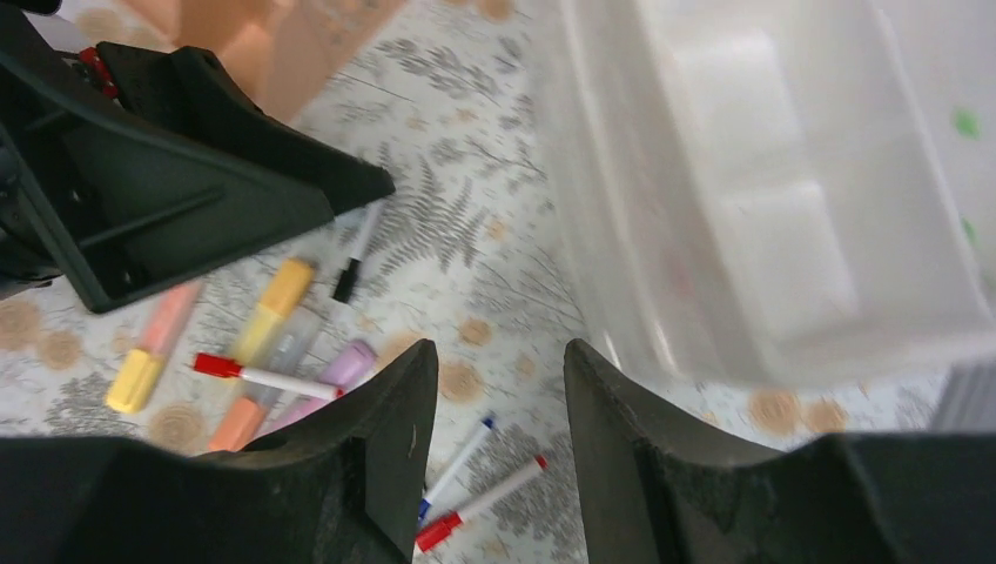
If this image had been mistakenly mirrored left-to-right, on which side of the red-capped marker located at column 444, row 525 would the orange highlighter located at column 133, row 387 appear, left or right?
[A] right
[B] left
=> A
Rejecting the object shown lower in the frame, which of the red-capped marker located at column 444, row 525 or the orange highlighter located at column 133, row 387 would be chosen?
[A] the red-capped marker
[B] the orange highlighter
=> B
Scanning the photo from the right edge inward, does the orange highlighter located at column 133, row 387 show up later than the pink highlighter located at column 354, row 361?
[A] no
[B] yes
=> B
